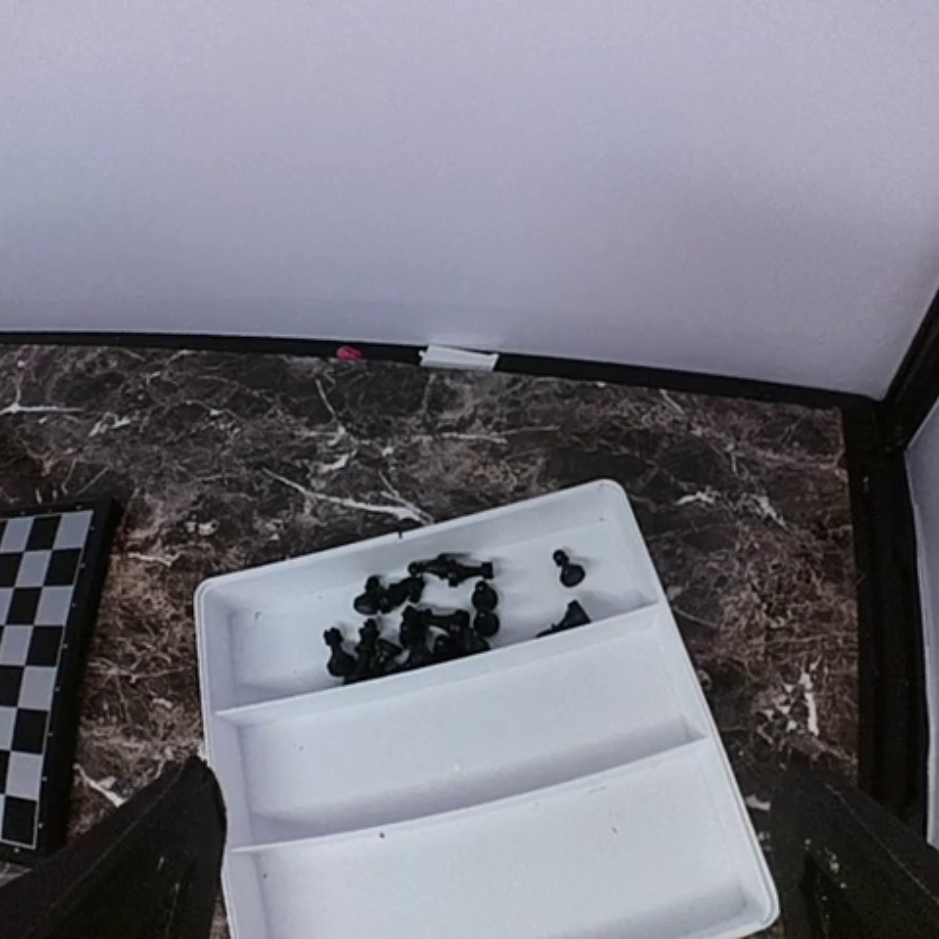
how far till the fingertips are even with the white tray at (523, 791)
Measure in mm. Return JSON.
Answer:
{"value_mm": 168}
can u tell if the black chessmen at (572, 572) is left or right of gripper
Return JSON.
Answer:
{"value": "right"}
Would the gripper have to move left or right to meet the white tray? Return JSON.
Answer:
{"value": "right"}
